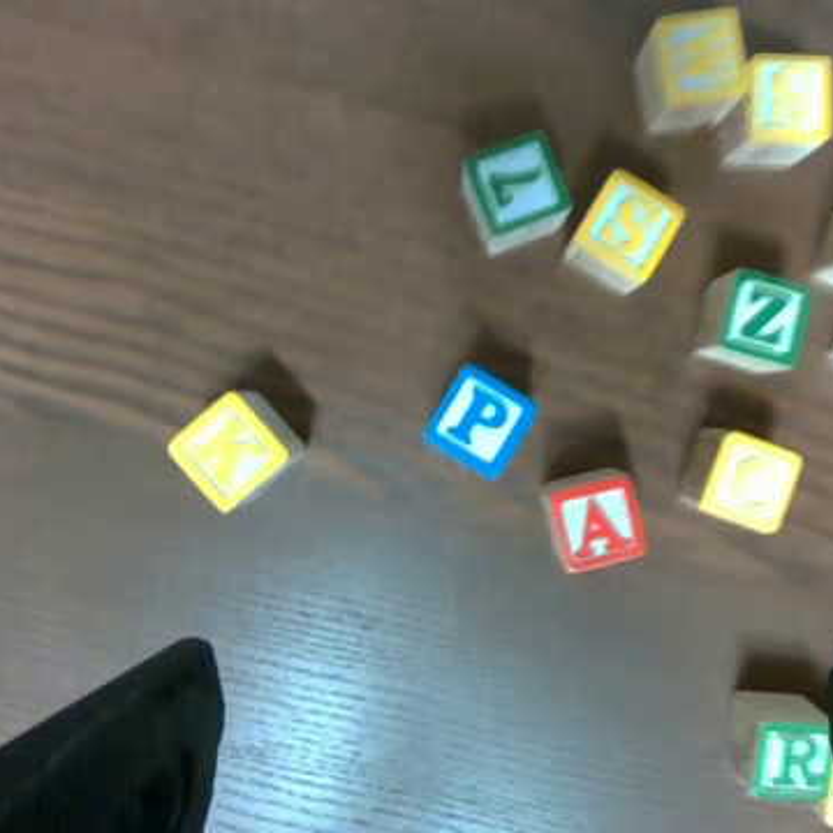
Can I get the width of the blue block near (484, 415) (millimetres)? ~30 millimetres.
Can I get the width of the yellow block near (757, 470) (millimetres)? ~30 millimetres.
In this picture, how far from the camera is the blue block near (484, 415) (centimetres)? ~25.9 centimetres.
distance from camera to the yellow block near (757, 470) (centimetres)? ~26.8 centimetres.
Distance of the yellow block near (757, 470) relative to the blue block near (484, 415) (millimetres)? ~99 millimetres.
